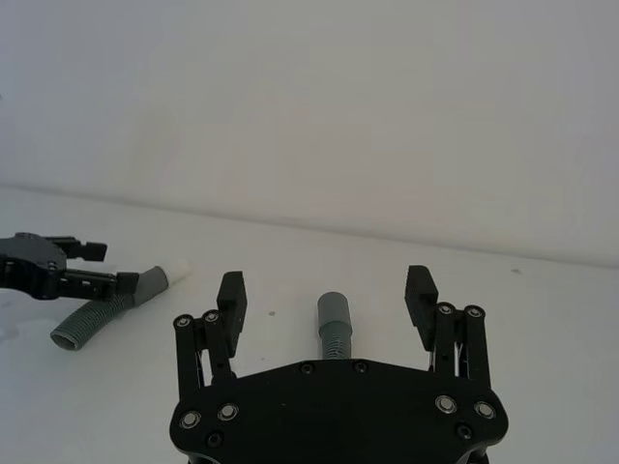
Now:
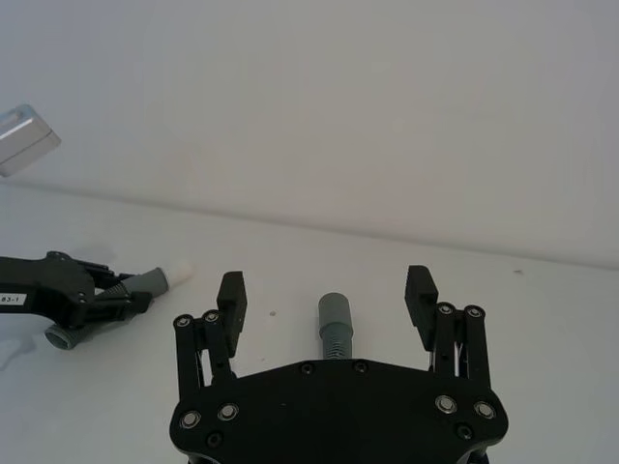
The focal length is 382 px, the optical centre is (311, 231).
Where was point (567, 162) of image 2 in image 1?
[566, 163]
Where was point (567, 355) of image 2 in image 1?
[565, 354]
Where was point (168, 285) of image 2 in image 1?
[168, 283]
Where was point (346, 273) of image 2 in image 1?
[345, 272]
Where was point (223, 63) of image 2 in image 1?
[223, 62]
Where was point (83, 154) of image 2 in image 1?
[82, 153]
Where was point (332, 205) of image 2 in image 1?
[331, 205]
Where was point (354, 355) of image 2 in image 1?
[354, 354]
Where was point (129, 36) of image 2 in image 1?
[128, 35]
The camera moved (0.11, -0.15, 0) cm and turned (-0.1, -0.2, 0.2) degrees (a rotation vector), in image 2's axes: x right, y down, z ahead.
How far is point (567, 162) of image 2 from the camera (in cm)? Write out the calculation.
In image 1: (566, 163)
Lens distortion: small
With the camera's turn undone = (566, 163) rotated by (0.1, 0.2, -0.2) degrees = (568, 161)
Disparity in x = 568 − 567 = 1 px, too small to triangulate
Depth ≈ 37.6 cm
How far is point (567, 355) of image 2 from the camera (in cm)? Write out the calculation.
In image 1: (565, 354)
Lens distortion: small
With the camera's turn undone = (565, 354) rotated by (0.1, 0.2, -0.2) degrees = (567, 353)
Disparity in y = 353 − 355 = -2 px, too small to triangulate
Depth ≈ 31.9 cm
